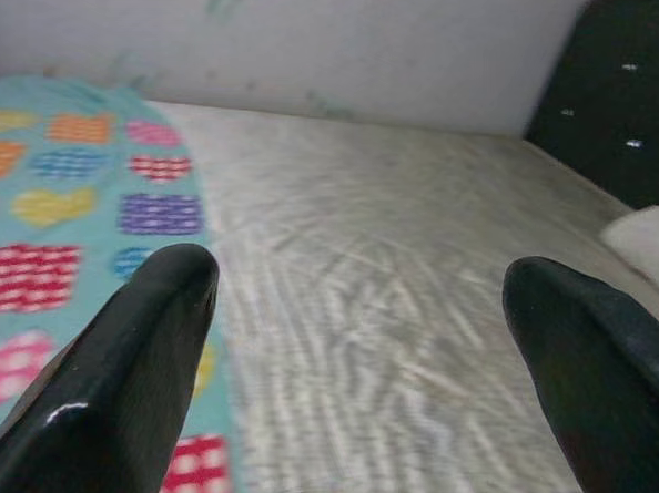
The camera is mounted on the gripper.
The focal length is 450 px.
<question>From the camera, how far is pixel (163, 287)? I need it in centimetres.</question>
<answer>8</answer>
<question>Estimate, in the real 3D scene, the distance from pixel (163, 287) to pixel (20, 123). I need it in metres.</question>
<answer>1.07</answer>
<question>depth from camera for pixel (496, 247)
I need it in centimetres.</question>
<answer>94</answer>
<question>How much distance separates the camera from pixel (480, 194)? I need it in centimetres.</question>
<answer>116</answer>
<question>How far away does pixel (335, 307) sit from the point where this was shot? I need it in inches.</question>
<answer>27</answer>
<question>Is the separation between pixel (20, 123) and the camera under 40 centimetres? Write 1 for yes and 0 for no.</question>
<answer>0</answer>
